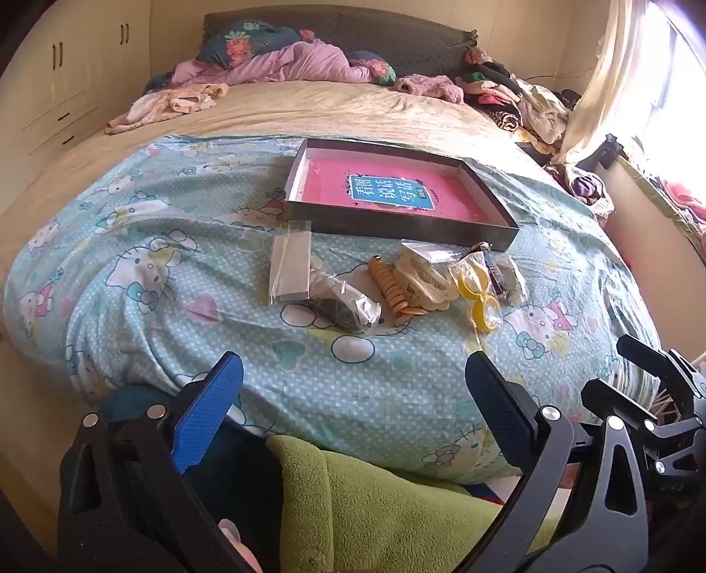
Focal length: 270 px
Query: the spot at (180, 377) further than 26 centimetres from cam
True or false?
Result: false
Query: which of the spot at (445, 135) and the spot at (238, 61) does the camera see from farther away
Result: the spot at (238, 61)
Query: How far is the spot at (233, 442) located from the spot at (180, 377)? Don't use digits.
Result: seven centimetres
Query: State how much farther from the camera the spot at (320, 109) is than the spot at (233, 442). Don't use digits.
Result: fifty-four centimetres
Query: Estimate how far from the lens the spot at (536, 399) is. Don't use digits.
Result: twenty-one centimetres
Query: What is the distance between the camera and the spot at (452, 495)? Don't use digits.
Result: eighteen centimetres
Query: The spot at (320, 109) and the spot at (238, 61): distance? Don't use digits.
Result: eighty-three centimetres
